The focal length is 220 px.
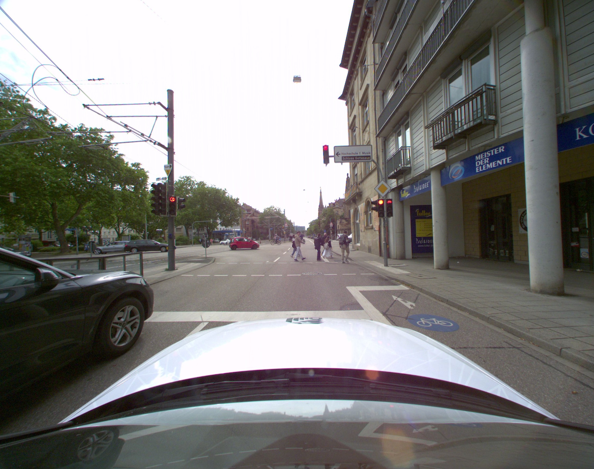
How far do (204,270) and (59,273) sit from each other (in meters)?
7.85

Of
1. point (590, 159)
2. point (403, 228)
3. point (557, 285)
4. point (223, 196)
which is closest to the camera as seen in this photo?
point (557, 285)

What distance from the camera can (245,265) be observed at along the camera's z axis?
442 inches

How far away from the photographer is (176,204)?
969 centimetres

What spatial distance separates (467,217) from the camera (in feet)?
39.6

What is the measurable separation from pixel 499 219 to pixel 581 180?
3.35 m

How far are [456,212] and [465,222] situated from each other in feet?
2.28

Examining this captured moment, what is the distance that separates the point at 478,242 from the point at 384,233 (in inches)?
178

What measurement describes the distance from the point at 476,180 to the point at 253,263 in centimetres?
1231

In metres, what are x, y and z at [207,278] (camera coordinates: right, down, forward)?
(-3.34, 1.59, 7.97)

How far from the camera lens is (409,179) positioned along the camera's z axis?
10782 mm

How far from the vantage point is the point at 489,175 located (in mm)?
10575

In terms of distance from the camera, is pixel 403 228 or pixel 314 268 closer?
pixel 314 268

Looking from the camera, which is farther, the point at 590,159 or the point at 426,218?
the point at 426,218

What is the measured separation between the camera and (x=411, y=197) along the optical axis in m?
12.4

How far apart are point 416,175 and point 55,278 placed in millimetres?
11074

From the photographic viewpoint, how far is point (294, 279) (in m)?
7.68

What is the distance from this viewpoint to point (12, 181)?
73.9 ft

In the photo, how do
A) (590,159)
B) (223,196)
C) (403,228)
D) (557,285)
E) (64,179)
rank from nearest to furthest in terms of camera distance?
1. (557,285)
2. (590,159)
3. (403,228)
4. (64,179)
5. (223,196)

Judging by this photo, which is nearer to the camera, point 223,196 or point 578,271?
point 578,271

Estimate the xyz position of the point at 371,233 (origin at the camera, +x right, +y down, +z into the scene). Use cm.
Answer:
(495, 5, 1562)

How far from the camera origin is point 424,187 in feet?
31.9

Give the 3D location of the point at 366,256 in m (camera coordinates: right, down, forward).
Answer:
(4.10, 1.45, 13.87)
